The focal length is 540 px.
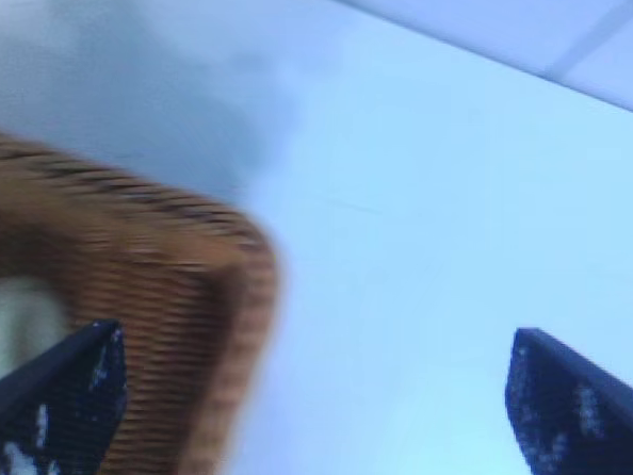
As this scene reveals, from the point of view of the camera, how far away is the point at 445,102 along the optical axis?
333mm

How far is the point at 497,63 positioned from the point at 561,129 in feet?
0.19

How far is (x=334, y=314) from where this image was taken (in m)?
0.31

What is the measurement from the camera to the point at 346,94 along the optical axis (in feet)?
1.09

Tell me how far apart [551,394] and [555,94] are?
28.1 cm

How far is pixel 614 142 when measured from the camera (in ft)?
1.09

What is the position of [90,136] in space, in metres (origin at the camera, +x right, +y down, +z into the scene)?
(-0.132, -0.059, 0.319)

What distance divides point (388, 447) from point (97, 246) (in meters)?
0.19

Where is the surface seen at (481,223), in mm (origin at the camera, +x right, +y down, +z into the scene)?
(97, -9, 322)

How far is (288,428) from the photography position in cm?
29.9

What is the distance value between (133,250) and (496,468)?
23.0 cm

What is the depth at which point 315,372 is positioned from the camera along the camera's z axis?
0.30m

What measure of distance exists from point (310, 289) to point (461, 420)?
109 millimetres

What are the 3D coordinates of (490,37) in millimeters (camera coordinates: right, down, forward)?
(109, -125, 340)

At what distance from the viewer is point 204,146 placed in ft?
1.05

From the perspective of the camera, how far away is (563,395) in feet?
0.33

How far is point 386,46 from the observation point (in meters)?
0.34

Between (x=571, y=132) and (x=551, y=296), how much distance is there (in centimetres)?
10.2
